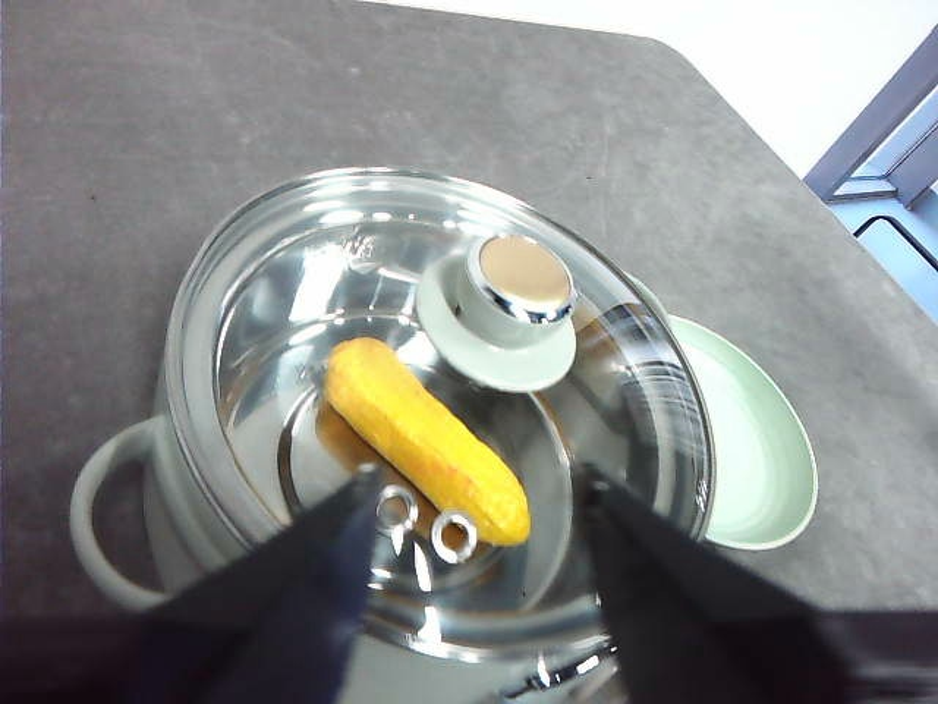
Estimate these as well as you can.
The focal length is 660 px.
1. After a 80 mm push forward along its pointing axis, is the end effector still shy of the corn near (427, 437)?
yes
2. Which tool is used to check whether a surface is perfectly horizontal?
A spirit level.
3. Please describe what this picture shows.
A pot with a transparent lid stands on a table with an elongated yellow object visible inside it, a pale green dish beside it, and dark gripper fingers in the foreground.
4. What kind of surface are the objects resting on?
A grey tabletop.
